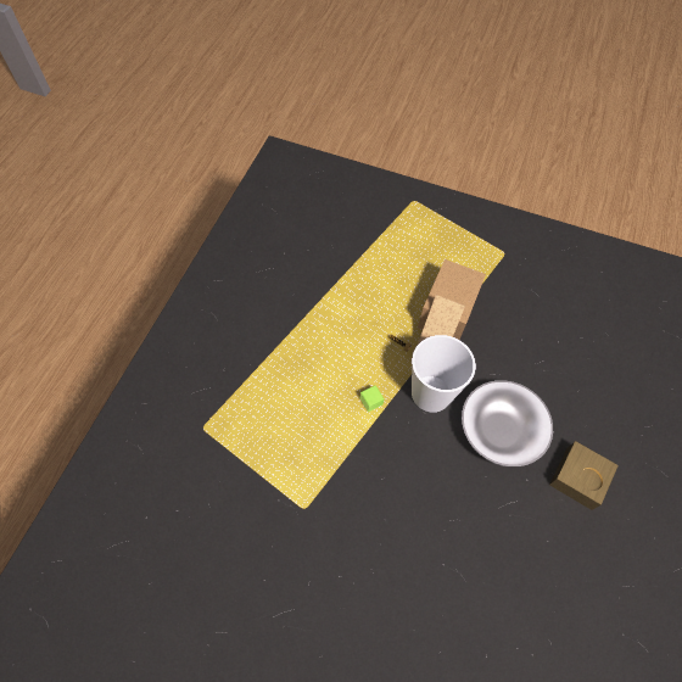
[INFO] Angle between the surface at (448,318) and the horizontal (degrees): 59°
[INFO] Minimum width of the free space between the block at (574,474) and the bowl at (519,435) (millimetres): 30 mm
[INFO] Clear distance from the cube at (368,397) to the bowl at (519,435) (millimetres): 117 mm
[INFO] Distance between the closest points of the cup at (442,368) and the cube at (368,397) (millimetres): 45 mm
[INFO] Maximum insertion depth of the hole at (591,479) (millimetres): 6 mm
